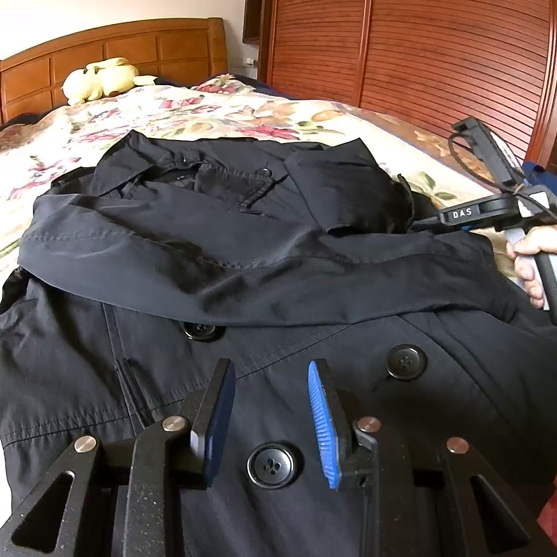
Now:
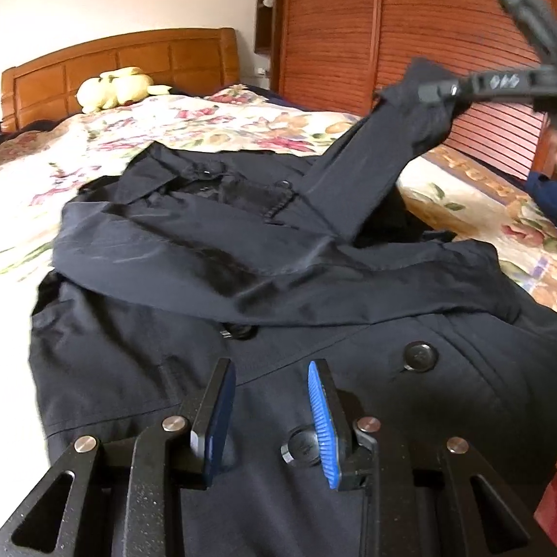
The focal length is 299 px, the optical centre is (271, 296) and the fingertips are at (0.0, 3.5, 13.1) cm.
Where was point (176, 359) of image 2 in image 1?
[136, 363]
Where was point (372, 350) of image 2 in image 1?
[352, 354]
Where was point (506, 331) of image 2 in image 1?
[502, 330]
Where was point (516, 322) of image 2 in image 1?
[512, 321]
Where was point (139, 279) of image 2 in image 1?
[104, 276]
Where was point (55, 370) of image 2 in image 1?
[14, 375]
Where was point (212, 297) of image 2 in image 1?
[175, 295]
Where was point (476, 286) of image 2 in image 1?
[470, 281]
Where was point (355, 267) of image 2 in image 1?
[336, 260]
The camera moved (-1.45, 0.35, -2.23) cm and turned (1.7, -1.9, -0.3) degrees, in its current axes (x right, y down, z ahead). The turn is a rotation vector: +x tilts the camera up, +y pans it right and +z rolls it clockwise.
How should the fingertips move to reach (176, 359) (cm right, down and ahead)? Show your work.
Match in image 1: (136, 363)
Lens distortion: too large to triangulate
Depth by eye ~ 19.1 cm
Right of the camera ~ -6.3 cm
Down from the camera ~ 4.2 cm
From the fingertips = (right, down, depth) - fingertips = (-6.3, 4.2, 19.1) - (0.0, 3.5, 13.1) = (-6.3, 0.7, 6.0) cm
Between the fingers? no
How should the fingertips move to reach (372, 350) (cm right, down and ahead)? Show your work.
Match in image 1: (352, 354)
Lens distortion: small
Without the rotation = (352, 354) rotated by (-1.7, 1.9, 0.3) degrees = (363, 364)
Disparity in y = 364 - 350 = 14 px
Pixels from centre = 364 - 296 = 68 px
Depth = (focal length * move down - pixels from centre * move ahead) / disparity = (299 * 0.35 - 68 * (-2.23)) / 14 = (104.65 - (-151.64)) / 14 = 256.29 / 14 = 18.3 cm
Right of the camera ~ 6.5 cm
Down from the camera ~ 3.5 cm
From the fingertips = (right, down, depth) - fingertips = (6.5, 3.5, 18.3) - (0.0, 3.5, 13.1) = (6.5, 0.0, 5.2) cm
Between the fingers? no
